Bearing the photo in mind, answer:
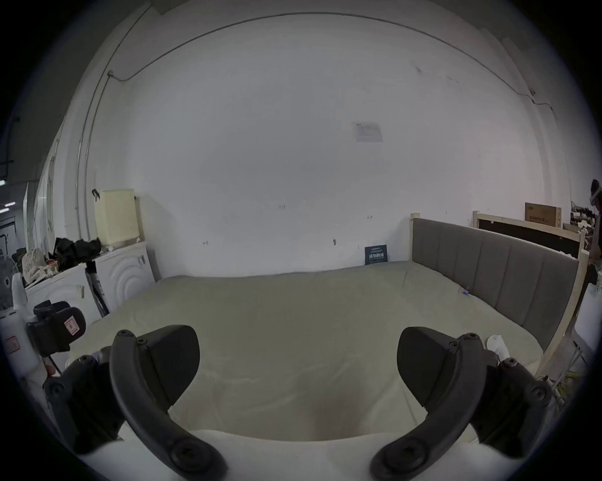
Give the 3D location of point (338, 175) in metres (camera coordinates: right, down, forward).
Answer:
(0.256, -0.446, 1.154)

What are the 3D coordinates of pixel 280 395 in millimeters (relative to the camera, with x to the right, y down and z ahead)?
(-53, 394, 338)

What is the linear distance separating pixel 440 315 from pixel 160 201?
77.22 inches

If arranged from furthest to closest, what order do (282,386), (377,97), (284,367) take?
(377,97), (284,367), (282,386)

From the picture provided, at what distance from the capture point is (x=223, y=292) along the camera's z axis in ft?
3.20

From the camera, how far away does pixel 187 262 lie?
4.232 ft

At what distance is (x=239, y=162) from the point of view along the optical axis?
1136 millimetres

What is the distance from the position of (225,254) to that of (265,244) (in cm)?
32.9

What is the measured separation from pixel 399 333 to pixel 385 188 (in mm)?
999

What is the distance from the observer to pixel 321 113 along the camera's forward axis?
106.2 centimetres

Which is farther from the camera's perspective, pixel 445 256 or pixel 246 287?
pixel 246 287

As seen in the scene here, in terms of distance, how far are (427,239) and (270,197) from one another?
1074 mm

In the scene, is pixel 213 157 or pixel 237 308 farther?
pixel 213 157

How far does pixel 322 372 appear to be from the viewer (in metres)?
0.41

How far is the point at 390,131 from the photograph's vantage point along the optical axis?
1.07 m

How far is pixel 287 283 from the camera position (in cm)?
104.6

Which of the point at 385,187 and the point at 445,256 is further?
the point at 385,187

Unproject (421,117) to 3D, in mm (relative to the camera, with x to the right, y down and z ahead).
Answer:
(1014, -1033, 1031)

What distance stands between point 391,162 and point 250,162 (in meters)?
1.01

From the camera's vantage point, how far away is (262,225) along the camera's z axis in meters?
1.22

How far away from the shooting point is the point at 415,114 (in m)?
1.03

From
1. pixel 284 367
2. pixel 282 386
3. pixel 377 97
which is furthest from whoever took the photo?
pixel 377 97

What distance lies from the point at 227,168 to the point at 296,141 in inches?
20.80
